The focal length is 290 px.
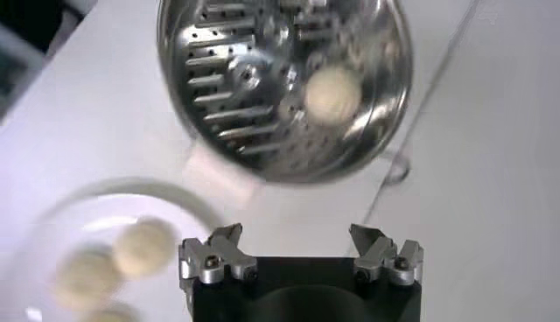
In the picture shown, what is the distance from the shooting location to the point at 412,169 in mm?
599

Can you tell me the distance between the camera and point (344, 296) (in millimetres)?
133

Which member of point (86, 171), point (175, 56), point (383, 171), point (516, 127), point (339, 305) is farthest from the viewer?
point (516, 127)

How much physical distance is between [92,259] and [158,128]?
0.222m

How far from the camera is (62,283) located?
16.28 inches

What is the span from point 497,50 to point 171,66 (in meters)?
0.752

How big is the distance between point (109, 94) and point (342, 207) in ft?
1.466

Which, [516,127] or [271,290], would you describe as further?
[516,127]

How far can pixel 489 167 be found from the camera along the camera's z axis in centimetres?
65.6

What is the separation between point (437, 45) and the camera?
2.078 ft

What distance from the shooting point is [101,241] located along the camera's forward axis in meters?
0.430

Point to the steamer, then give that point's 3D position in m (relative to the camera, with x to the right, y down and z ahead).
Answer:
[211, 61], at (-0.090, -0.125, 0.356)

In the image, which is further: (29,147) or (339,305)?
(29,147)

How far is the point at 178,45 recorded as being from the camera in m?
0.334

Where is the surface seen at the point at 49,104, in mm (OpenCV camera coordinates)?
(-352, -87, 428)

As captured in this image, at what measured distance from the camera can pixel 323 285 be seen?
0.142 m

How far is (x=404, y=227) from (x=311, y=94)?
0.376 metres

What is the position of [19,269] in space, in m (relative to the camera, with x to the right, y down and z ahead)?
(-0.377, 0.154, 0.407)
